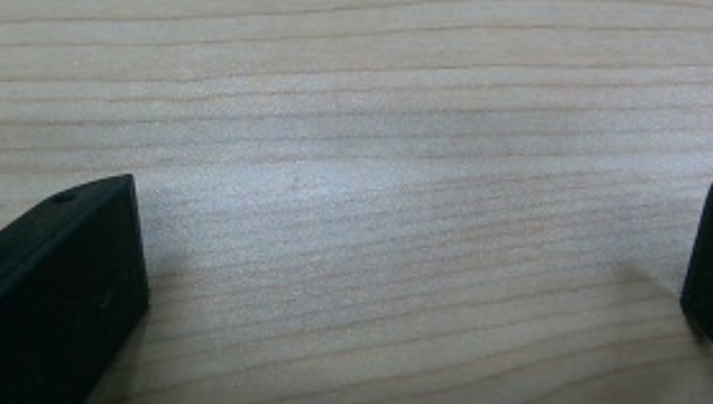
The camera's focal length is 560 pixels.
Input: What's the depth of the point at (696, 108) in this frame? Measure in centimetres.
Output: 11.3 centimeters.
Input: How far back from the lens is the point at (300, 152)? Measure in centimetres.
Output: Somewhere near 11.1 centimeters.
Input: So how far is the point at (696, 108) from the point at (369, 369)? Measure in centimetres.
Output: ~8.5 centimeters
